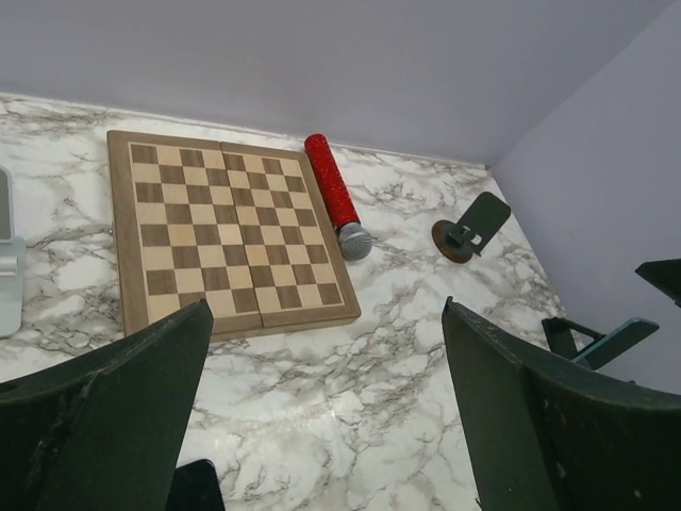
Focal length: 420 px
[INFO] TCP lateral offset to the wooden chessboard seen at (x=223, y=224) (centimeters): left 14.6
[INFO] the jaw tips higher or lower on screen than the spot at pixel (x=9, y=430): higher
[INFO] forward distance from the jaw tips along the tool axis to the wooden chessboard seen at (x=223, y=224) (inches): 11.7
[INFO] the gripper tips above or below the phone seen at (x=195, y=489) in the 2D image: above
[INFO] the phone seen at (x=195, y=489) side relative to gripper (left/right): left
